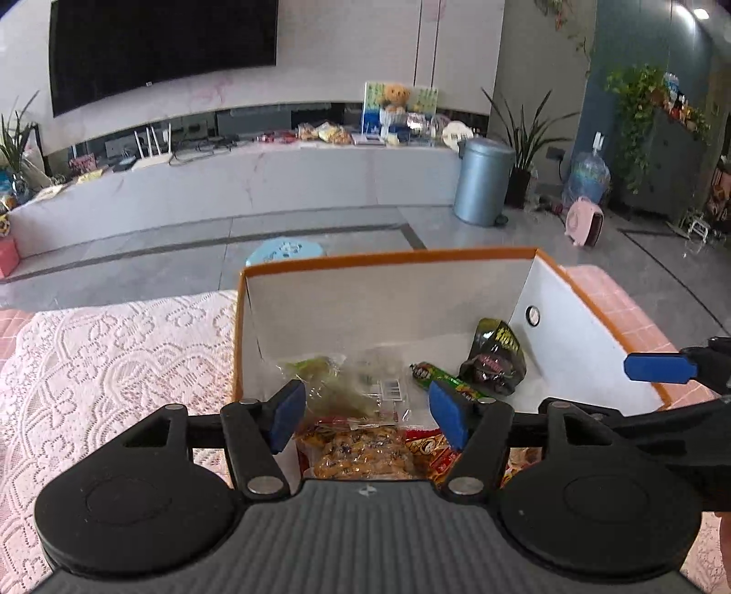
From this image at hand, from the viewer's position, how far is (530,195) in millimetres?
1817

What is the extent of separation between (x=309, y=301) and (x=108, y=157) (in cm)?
175.8

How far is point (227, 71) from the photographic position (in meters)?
1.195

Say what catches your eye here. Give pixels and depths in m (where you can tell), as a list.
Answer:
- grey bin (482, 181): 1.412 m
- dark green packet (496, 357): 0.304 m
- long white counter (256, 178): 1.367 m
- white lace cloth (114, 357)
- green sausage stick (450, 379)
- blue stool (286, 252)

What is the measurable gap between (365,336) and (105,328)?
0.331 meters

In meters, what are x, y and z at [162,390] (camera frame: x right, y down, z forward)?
(-0.203, 0.084, 0.289)

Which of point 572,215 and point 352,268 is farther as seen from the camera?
point 572,215

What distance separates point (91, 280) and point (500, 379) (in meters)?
1.484

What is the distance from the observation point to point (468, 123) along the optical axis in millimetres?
1648

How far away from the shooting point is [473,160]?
4.540 ft

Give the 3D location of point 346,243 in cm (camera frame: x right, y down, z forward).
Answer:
(-7.8, -24.4, 132.4)

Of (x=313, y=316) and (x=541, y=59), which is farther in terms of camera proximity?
(x=541, y=59)

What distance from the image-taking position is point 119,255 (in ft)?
3.912

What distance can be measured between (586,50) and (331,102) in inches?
67.65

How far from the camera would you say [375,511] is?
0.176 feet

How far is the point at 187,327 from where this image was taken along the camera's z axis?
35.8 centimetres

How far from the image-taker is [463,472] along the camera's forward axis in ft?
0.212

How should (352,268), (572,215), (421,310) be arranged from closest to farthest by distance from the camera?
(352,268) < (421,310) < (572,215)
